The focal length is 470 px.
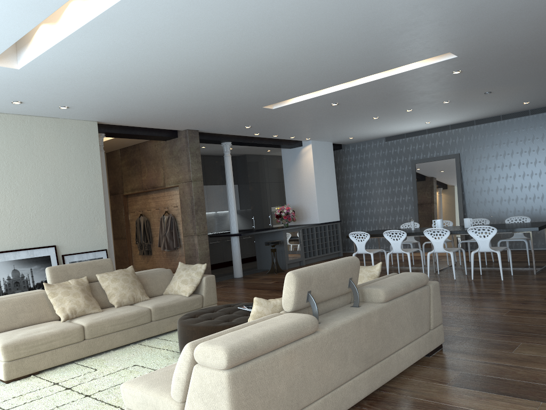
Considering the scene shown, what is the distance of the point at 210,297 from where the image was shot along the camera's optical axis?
6026mm

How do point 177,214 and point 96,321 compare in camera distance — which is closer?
point 96,321

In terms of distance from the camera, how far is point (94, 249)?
23.7ft

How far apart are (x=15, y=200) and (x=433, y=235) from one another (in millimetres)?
6611

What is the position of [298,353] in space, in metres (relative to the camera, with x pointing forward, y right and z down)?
(2.64, 0.14, 0.83)

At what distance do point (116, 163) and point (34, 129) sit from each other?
3.73m

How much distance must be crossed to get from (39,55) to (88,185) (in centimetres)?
305

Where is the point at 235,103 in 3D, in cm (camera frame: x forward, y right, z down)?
(712, -57, -152)

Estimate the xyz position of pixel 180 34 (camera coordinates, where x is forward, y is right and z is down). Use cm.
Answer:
(428, -84, -154)

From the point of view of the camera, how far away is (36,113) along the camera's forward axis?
21.7 feet

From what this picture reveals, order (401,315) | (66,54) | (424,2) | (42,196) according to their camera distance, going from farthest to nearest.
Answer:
(42,196)
(66,54)
(424,2)
(401,315)

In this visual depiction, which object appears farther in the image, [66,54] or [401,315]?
[66,54]

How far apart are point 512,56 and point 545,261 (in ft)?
13.6

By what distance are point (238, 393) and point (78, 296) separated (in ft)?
11.4

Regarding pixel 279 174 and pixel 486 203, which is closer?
pixel 486 203

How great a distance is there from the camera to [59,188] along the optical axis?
6.91 metres

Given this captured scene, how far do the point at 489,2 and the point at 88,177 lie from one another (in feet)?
19.1

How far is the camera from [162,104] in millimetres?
6773

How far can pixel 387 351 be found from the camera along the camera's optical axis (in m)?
3.39

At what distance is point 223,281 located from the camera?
9.76m

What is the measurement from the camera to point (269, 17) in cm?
408

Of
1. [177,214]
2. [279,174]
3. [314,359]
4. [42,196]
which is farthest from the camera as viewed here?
[279,174]

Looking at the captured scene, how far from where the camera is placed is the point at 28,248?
21.3 ft
